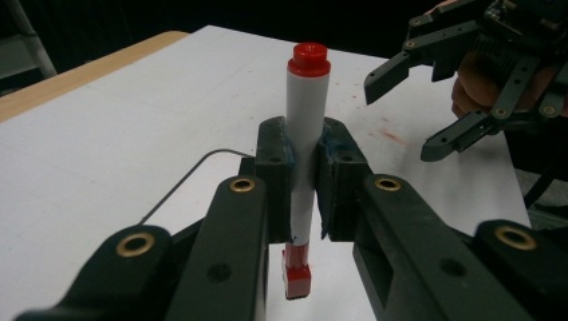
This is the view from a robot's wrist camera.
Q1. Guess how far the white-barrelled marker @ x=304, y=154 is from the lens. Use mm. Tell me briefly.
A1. Looking through the camera, the white-barrelled marker @ x=304, y=154 is about 99 millimeters away.

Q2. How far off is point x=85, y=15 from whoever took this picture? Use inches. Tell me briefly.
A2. The depth of point x=85, y=15 is 62.1 inches.

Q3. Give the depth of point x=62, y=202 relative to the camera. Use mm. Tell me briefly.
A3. Looking through the camera, point x=62, y=202 is about 225 millimeters away.

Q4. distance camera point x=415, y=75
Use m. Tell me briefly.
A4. In camera coordinates, point x=415, y=75 has a depth of 0.437 meters.

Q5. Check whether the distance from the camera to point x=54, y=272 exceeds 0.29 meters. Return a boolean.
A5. false

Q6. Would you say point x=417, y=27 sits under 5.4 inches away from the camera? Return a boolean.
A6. false

